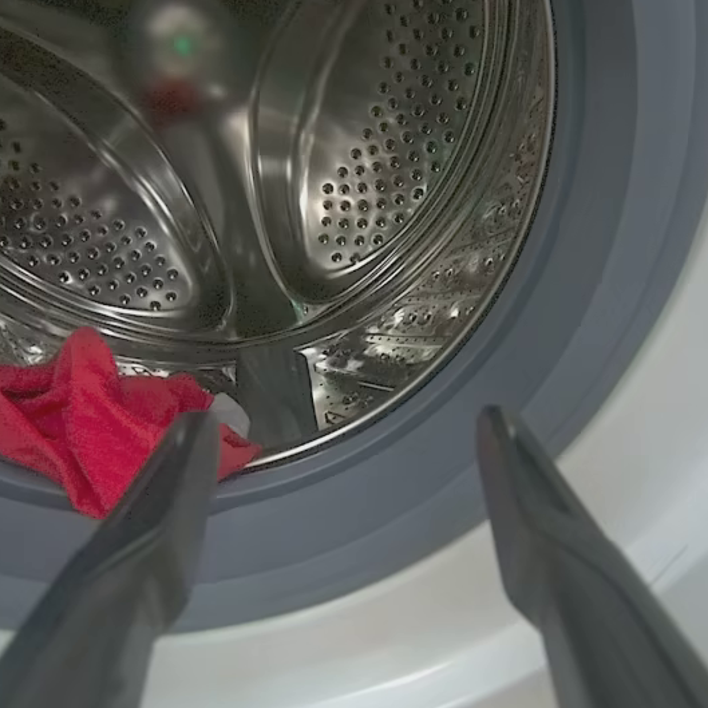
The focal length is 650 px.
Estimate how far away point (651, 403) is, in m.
0.226
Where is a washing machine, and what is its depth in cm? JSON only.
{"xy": [604, 141], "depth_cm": 18.4}
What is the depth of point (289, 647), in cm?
26.7
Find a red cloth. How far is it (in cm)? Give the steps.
Pixel: (74, 419)
Endpoints: (10, 458), (99, 336)
Apparent span = √((99 − 10)² + (458 − 336)²) = 151 px
Actual span ≈ 6.1 cm
Distance = focal length × actual span / apparent span = 650 × 6.1 / 151 = 26.3 cm
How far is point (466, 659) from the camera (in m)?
0.278
